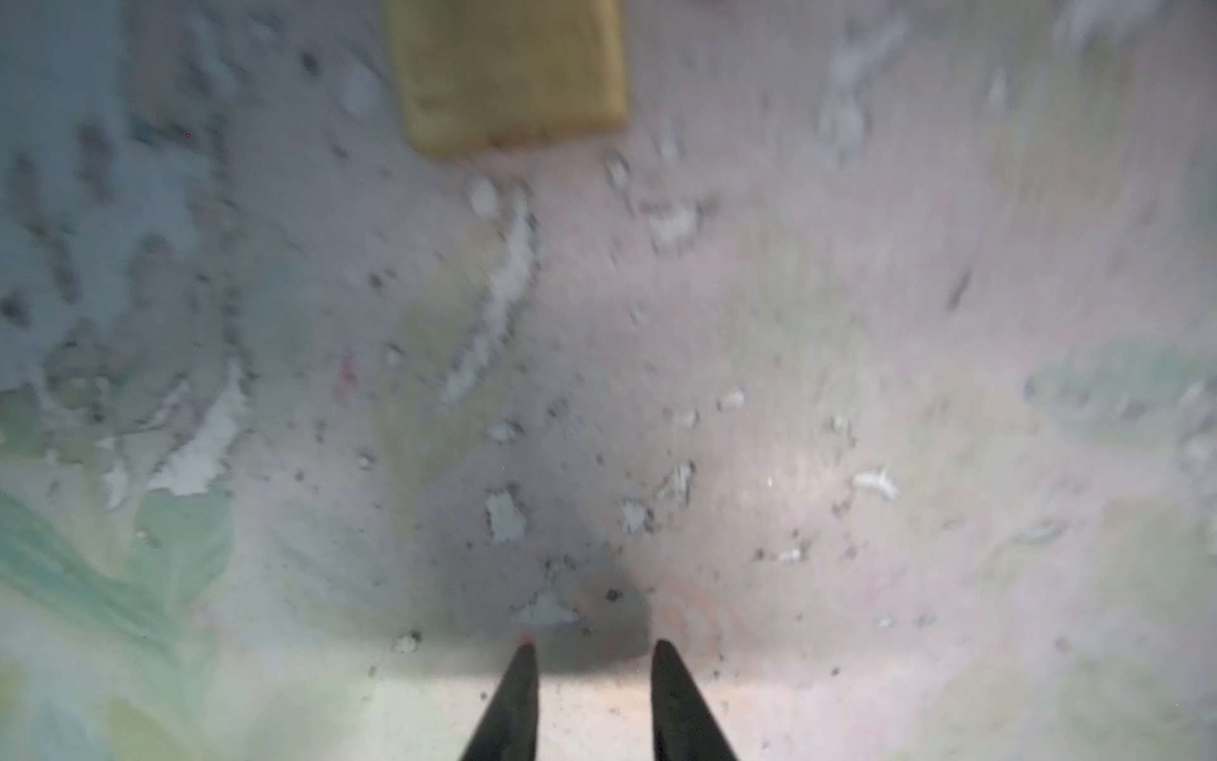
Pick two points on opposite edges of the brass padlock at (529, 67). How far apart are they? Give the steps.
Physical span: about 3.4 cm
Edges: (395, 80), (624, 59)
Span in pixels = sqrt((624 - 395)^2 + (80 - 59)^2) = 230 px
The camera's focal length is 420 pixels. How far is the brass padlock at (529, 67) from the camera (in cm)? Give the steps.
Depth = focal length * physical span / span in pixels = 420 * 3.4 / 230 = 6.2 cm
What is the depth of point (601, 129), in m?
0.068
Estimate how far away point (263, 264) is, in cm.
8.0
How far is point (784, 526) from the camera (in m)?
0.092
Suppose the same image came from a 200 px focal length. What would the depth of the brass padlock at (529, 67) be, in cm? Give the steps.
Depth = focal length * physical span / span in pixels = 200 * 3.4 / 230 = 3.0 cm
